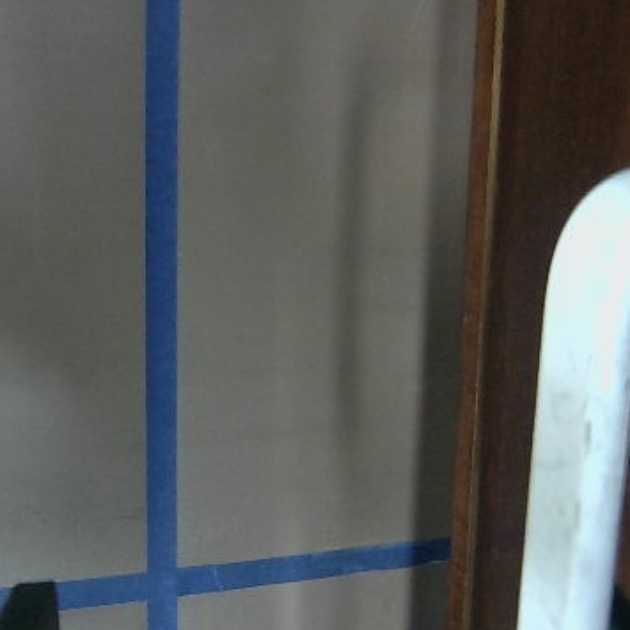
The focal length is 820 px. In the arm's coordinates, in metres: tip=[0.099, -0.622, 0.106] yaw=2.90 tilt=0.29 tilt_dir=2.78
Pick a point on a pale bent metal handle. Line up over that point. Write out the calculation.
Pale bent metal handle: pixel (614, 236)
Spot straight below the gripper: (180, 430)
Error right in the image ~ 0.043 m
Error up in the image ~ 0.070 m
Image right, in the arm's axes = (cos(yaw), sin(yaw)) = (cos(2.90), sin(2.90)) = (-0.971, 0.239)
Image up, in the arm's axes = (-sin(yaw), cos(yaw)) = (-0.239, -0.971)
Move = error right * image right + error up * image up = 0.043 * (-0.971, 0.239) + 0.070 * (-0.239, -0.971) = (-0.058, -0.058) m
Target = tip + move = (0.099, -0.622) + (-0.058, -0.058) = (0.041, -0.680) m
Distance to move = sqrt((-0.058)**2 + (-0.058)**2) = 0.082 m
Lined up to begin with (within 0.02 m)? 0.082 >= 0.02, so no
